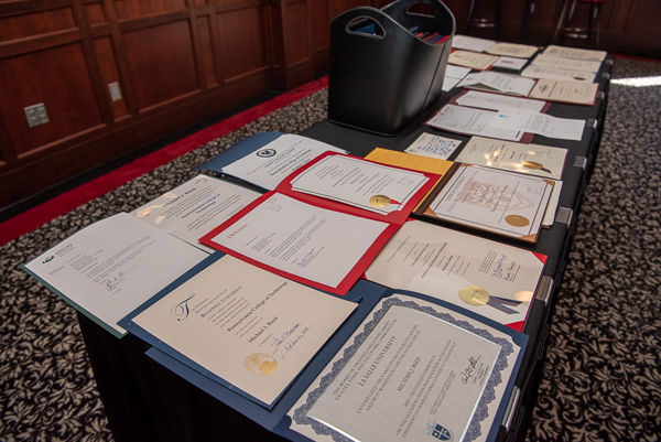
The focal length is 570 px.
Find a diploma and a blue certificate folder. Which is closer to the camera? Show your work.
Diploma: pixel (244, 326), depth: about 80.1 cm
Blue certificate folder: pixel (239, 152), depth: about 121.6 cm
Compare the depths: 80.1 < 121.6
Closer to the camera: diploma
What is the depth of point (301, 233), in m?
0.96
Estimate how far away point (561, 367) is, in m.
1.48
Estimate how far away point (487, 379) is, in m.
0.74
